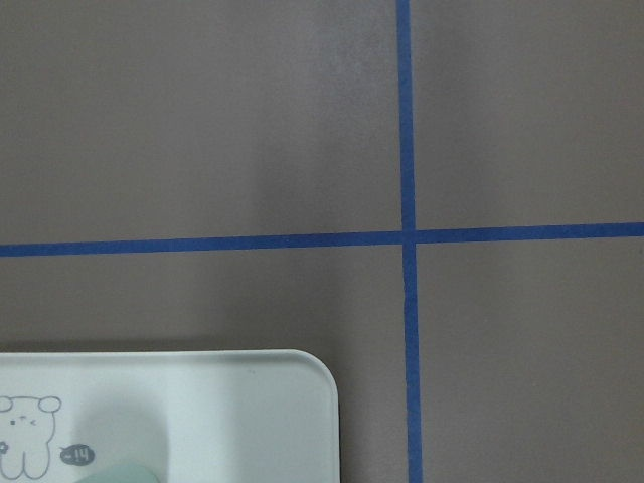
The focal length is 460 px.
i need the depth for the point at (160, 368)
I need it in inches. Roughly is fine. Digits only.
14
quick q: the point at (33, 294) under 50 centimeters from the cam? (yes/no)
yes
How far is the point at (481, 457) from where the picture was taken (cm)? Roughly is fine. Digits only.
34
